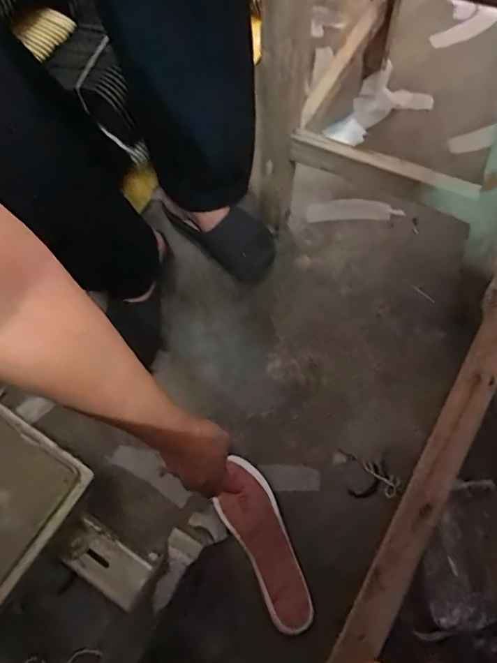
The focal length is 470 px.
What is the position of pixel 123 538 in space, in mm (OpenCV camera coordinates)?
(-186, 307, 696)

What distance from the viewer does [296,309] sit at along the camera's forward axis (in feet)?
2.592

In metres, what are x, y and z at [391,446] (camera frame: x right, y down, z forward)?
(0.211, 0.170, 0.694)

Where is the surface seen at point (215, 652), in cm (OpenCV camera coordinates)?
(-4.6, 44.7, 65.3)

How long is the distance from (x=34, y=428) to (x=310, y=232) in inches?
22.28

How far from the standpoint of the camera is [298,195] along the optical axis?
852 millimetres

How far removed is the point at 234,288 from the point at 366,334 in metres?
0.231

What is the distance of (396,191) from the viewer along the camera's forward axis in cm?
80.3

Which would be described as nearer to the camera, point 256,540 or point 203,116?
point 203,116

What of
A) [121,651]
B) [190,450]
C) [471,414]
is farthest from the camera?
[121,651]

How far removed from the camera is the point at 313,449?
715 mm

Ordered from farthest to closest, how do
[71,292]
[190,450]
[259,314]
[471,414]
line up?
[259,314], [471,414], [190,450], [71,292]

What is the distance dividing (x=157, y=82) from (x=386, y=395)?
1.757 ft

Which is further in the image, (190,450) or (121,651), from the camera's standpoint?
(121,651)

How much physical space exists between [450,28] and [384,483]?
2.865 ft

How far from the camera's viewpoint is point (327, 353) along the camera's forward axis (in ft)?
2.506

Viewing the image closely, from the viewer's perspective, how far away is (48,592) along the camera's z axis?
0.707 meters

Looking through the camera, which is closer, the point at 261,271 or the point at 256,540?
the point at 256,540

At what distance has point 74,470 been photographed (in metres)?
0.702

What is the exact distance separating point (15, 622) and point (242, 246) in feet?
2.225

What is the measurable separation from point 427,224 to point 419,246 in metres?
0.039

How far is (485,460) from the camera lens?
2.212ft

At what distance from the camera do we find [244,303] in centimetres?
79.4
